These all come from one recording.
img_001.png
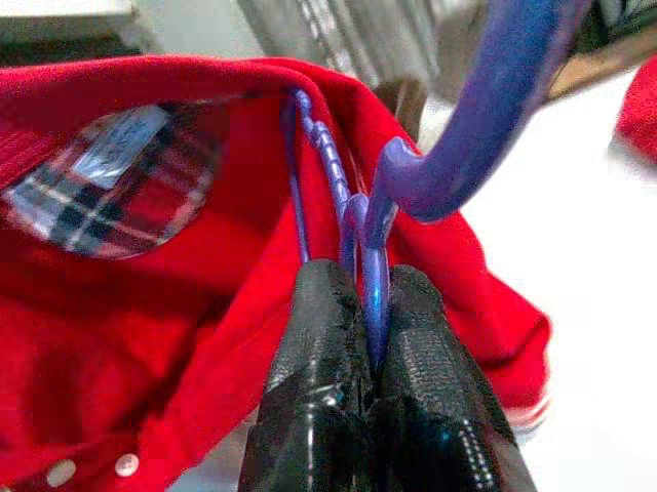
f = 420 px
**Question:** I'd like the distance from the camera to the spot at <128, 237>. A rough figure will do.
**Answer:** 22 cm

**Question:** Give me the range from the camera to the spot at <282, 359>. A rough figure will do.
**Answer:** 6 cm

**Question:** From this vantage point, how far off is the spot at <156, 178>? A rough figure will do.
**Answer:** 22 cm

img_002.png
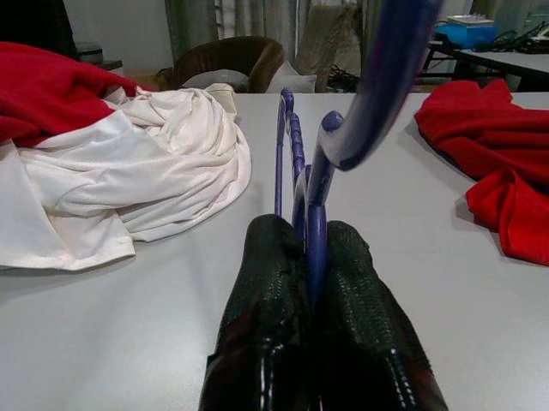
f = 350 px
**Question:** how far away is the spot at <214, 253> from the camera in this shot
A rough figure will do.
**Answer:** 25 cm

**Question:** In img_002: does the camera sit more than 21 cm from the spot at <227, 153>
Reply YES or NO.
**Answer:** YES

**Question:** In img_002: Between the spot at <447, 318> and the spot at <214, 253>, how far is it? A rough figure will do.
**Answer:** 16 cm

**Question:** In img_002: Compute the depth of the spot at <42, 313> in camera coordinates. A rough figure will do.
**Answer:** 20 cm

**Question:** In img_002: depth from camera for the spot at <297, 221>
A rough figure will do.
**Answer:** 10 cm

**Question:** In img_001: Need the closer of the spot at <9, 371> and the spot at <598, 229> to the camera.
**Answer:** The spot at <9, 371>

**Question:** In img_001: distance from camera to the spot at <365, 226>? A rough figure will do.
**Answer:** 7 cm

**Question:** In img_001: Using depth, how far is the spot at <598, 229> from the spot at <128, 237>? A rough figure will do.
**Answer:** 35 cm

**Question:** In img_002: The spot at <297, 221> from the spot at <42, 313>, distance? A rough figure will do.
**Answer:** 19 cm

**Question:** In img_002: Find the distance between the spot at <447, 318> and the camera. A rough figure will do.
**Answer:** 20 cm

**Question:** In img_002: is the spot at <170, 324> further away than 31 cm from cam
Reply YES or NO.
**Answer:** NO

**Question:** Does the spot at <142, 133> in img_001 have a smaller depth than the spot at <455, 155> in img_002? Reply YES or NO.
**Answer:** YES

